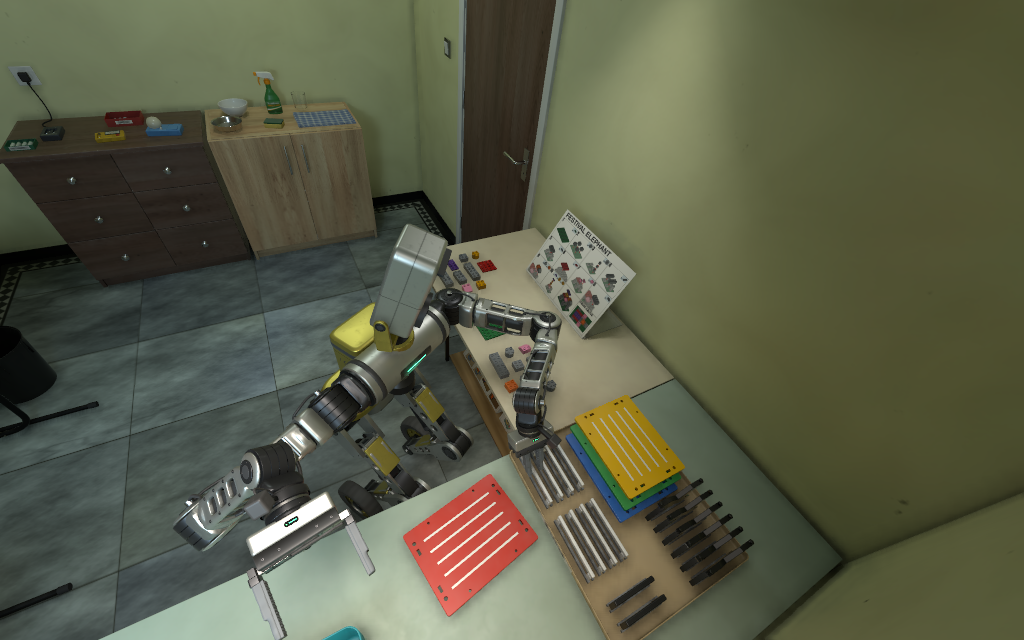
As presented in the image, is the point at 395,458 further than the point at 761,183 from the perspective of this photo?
Yes

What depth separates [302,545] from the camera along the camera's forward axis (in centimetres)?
58.6

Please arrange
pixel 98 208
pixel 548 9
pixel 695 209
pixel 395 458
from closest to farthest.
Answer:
pixel 695 209 → pixel 395 458 → pixel 548 9 → pixel 98 208

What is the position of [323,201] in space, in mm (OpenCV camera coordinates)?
(-1226, -771, 2687)

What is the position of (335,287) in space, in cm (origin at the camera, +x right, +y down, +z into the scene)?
(-113.7, -20.9, 266.2)

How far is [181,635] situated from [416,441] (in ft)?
3.336

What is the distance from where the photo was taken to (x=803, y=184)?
36.20 inches

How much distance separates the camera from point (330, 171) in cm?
258.1

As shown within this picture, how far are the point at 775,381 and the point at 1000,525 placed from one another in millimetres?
476

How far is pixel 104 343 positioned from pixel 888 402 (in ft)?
10.608

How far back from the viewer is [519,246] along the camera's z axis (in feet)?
6.109

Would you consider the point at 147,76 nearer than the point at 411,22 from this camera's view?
Yes

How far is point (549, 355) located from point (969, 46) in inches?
36.59

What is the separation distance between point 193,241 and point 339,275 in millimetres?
834

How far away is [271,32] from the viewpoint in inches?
92.90

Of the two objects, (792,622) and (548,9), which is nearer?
(792,622)

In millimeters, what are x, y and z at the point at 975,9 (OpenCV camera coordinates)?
(719, -482, 641)

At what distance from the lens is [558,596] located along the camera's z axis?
938 millimetres

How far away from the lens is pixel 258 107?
100.27 inches

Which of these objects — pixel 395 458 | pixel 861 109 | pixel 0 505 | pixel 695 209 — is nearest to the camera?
pixel 861 109

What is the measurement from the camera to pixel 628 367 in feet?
4.706

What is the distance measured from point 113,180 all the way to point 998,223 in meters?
3.233

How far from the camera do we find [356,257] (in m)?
2.891
